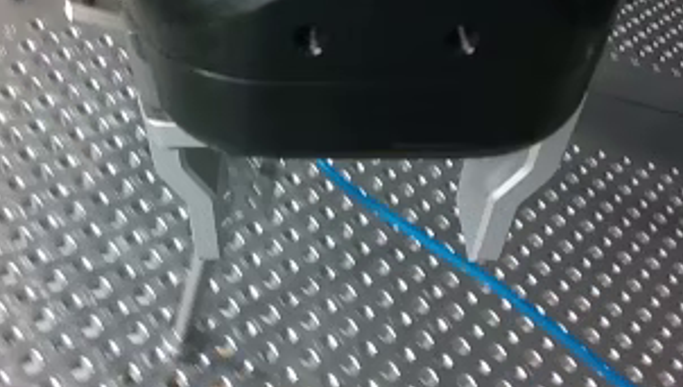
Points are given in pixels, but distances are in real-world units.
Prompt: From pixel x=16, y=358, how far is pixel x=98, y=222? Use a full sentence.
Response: The distance separating pixel x=16, y=358 and pixel x=98, y=222 is roughly 0.077 meters.

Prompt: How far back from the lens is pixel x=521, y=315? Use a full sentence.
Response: Judging by eye, pixel x=521, y=315 is 0.379 meters from the camera.

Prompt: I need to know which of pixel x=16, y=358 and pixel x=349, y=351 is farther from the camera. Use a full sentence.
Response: When pixel x=16, y=358 and pixel x=349, y=351 are compared by camera distance, the farther is pixel x=349, y=351.

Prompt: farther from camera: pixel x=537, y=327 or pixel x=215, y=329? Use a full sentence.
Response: Checking pixel x=537, y=327 against pixel x=215, y=329, the farther from the camera turns out to be pixel x=537, y=327.

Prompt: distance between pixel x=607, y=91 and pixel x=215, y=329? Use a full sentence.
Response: The distance separating pixel x=607, y=91 and pixel x=215, y=329 is roughly 0.380 meters.

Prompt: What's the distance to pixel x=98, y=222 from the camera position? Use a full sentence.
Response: Seen from the camera, pixel x=98, y=222 lies at a depth of 0.331 meters.

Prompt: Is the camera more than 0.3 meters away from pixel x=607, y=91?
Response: Yep.

